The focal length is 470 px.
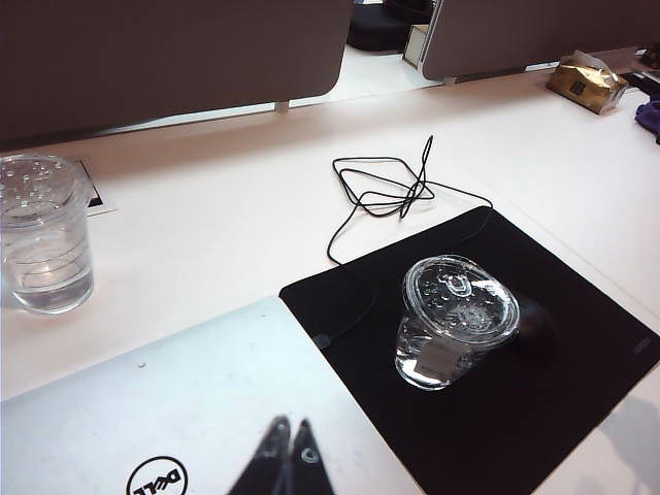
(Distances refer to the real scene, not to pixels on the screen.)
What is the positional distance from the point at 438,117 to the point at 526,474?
64.9 cm

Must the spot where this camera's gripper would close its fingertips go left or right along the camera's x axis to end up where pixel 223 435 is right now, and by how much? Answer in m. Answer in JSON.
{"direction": "left", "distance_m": 0.080}

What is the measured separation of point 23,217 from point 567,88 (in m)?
1.08

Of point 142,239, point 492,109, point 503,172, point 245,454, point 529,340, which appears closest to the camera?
point 245,454

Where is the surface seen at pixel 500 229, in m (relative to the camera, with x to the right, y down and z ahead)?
(0.225, -0.027, 0.650)

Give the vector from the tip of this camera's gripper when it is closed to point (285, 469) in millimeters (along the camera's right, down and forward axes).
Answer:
(-31, 128, 258)

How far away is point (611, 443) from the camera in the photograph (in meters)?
0.44

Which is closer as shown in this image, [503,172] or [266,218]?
[266,218]

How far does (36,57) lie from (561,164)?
0.79 meters

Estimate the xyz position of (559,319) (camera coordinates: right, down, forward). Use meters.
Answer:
(0.254, 0.081, 0.543)

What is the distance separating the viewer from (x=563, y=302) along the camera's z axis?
56.5cm

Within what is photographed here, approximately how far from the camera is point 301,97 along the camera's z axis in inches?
30.54

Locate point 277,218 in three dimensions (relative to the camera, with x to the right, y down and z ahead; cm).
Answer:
(-7.7, -3.9, 58.8)

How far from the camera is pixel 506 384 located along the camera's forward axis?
18.28 inches

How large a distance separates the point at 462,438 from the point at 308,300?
7.75 inches

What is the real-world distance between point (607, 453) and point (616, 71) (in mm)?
1188

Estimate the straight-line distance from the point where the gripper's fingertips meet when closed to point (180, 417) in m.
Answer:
0.31

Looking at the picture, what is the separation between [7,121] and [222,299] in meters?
0.35

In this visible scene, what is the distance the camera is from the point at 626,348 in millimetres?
529

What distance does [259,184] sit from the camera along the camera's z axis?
2.071 feet

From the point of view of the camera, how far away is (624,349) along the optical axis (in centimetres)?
52.8

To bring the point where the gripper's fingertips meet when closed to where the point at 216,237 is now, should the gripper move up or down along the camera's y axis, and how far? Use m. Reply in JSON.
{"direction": "up", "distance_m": 0.051}

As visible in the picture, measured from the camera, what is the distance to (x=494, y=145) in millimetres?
834

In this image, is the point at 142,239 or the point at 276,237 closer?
the point at 142,239

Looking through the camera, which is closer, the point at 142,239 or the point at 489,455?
the point at 489,455

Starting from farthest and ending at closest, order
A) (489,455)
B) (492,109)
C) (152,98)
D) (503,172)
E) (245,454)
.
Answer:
(492,109), (503,172), (152,98), (489,455), (245,454)

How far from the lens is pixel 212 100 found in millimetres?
686
